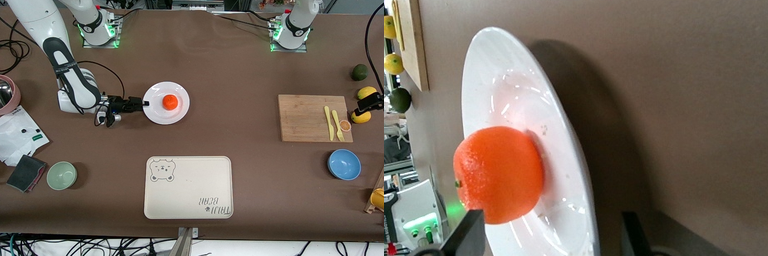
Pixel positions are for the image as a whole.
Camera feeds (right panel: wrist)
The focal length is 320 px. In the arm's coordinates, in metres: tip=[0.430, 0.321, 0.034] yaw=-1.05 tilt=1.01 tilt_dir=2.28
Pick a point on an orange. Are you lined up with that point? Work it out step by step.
Orange: at (499, 175)
Where the gripper would land if it went straight down: (613, 201)
Gap right in the image ≈ -0.071 m
Gap up in the image ≈ -0.001 m
Image right, in the arm's axes = (cos(yaw), sin(yaw)) = (cos(-1.05), sin(-1.05)) = (0.498, -0.867)
Image up, in the arm's axes = (-sin(yaw), cos(yaw)) = (0.867, 0.498)
Move = gap right * image right + gap up * image up = -0.071 * (0.498, -0.867) + (-0.001) * (0.867, 0.498) = (-0.036, 0.061) m
Goal = tip + move = (0.430, 0.321) + (-0.036, 0.061) = (0.394, 0.382) m
Length of the move = sqrt((-0.036)^2 + 0.061^2) = 0.071 m
Lined up (within 0.02 m)? 0.071 >= 0.02, so no
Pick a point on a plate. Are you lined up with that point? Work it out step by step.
Plate: at (556, 240)
Where the gripper would land if it went straight down: (613, 201)
Gap right in the image ≈ -0.060 m
Gap up in the image ≈ -0.062 m
Image right, in the arm's axes = (cos(yaw), sin(yaw)) = (cos(-1.05), sin(-1.05)) = (0.498, -0.867)
Image up, in the arm's axes = (-sin(yaw), cos(yaw)) = (0.867, 0.498)
Move = gap right * image right + gap up * image up = -0.060 * (0.498, -0.867) + (-0.062) * (0.867, 0.498) = (-0.084, 0.021) m
Goal = tip + move = (0.430, 0.321) + (-0.084, 0.021) = (0.346, 0.342) m
Length of the move = sqrt((-0.084)^2 + 0.021^2) = 0.087 m
Lined up (within 0.02 m)? 0.087 >= 0.02, so no
